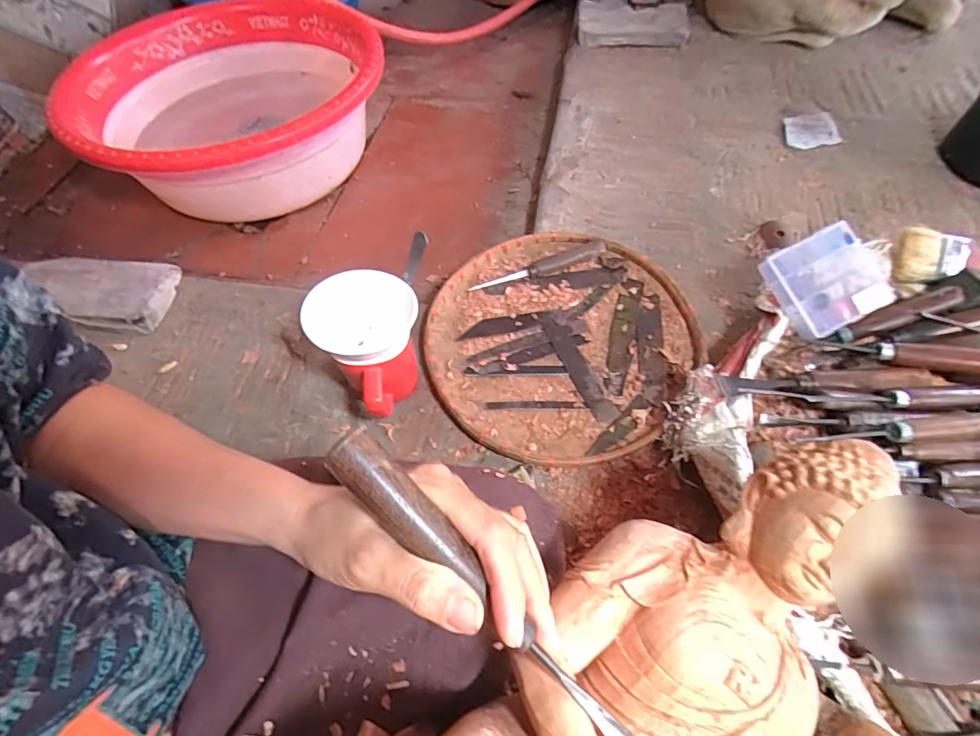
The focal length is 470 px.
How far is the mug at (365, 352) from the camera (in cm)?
45.1
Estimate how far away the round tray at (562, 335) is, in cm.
51.8
